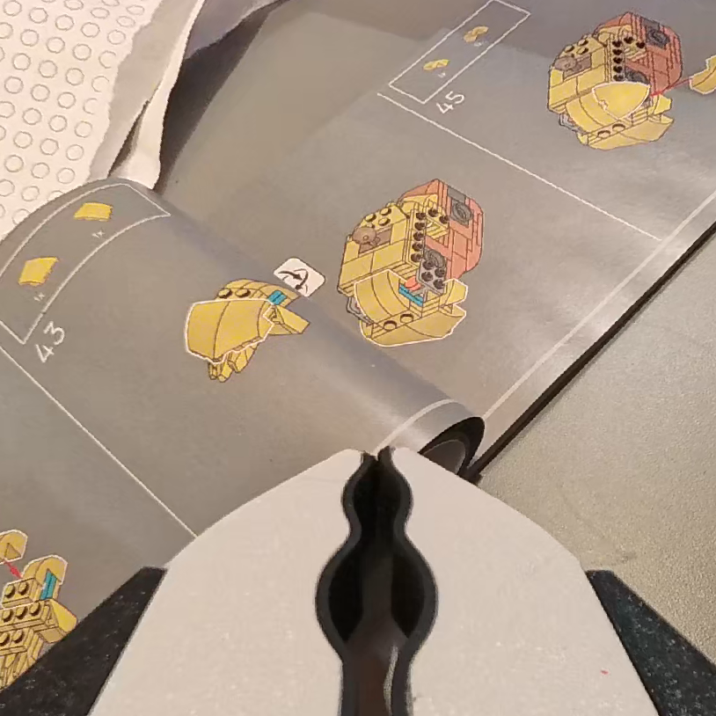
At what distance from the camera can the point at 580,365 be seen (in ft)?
0.631

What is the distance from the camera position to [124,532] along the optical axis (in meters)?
0.164

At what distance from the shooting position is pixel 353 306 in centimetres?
21.4

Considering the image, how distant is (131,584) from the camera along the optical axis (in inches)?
3.50

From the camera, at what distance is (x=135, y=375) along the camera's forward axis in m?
0.174

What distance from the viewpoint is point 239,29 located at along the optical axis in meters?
0.316
